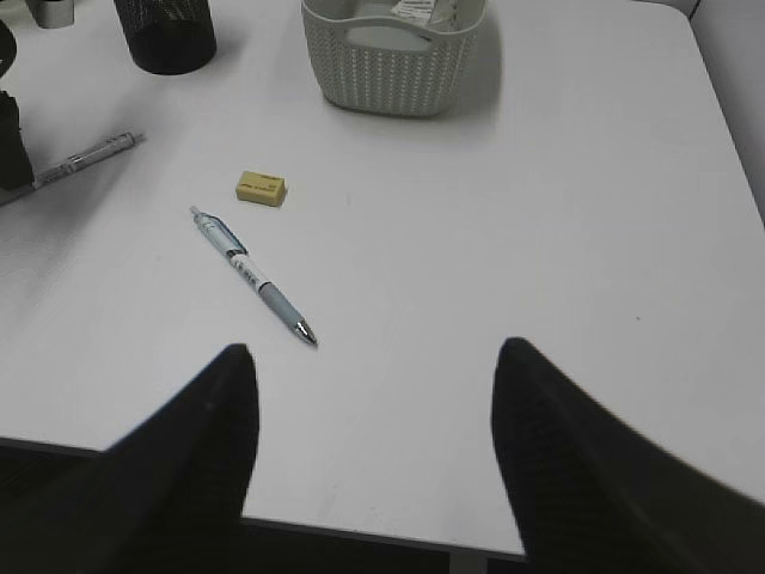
am I lined up on the basket at (395, 65) to within 2 cm
(yes/no)
Answer: No.
How far does the hand need to go straight ahead to be even with the basket at (395, 65), in cm?
Answer: 38 cm.
